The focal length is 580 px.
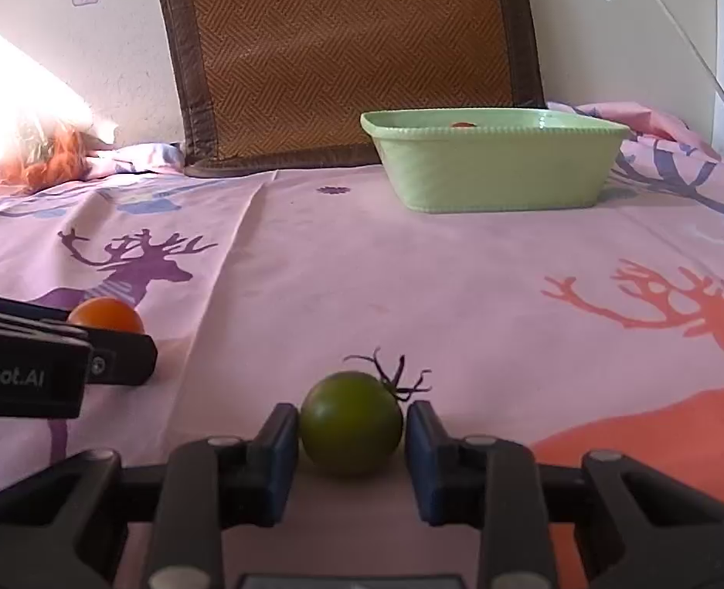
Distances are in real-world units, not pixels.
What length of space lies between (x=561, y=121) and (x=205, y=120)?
375 mm

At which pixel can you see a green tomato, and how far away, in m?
(351,422), 0.133 m

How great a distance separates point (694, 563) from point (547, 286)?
0.202 m

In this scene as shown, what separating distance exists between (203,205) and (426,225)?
170 mm

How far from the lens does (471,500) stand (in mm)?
96

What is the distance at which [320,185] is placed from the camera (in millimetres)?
438

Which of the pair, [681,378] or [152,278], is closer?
[681,378]

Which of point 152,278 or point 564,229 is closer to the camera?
point 152,278

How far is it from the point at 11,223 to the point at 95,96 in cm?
26.5

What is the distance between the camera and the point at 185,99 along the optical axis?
593 millimetres

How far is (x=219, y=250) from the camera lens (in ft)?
1.011

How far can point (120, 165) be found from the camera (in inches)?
23.44

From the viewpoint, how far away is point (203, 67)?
22.70 inches

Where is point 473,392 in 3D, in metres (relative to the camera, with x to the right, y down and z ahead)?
(0.037, 0.032, 0.185)

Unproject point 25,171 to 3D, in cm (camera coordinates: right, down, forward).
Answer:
(-36.2, -13.1, 53.6)

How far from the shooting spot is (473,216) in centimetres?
34.2

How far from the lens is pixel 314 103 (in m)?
0.587

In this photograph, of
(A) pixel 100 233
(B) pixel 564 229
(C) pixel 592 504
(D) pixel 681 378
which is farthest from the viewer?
(A) pixel 100 233
